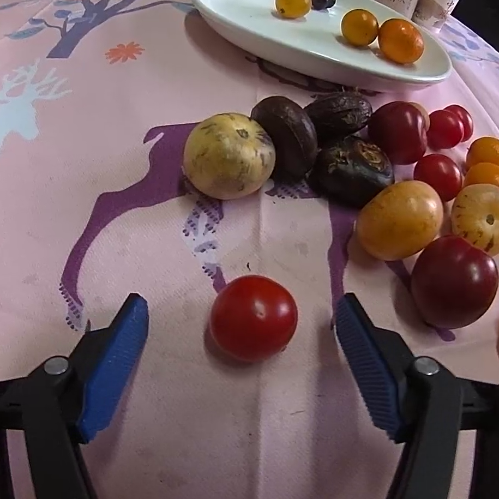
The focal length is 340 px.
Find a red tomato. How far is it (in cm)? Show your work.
Pixel: (253, 314)
Opposite edges: (222, 349), (283, 288)
Size in pixels = sqrt((283 - 222)**2 + (349 - 288)**2) = 86 px
True size ~ 2.9 cm
Depth = focal length * true size / size in pixels = 340 * 2.9 / 86 = 11.5 cm
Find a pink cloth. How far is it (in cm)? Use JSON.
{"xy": [8, 192], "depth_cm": 14.4}
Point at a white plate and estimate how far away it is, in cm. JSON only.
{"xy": [235, 5], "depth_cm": 29.9}
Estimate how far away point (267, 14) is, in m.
0.303
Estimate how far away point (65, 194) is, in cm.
15.0
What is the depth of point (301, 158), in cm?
15.5
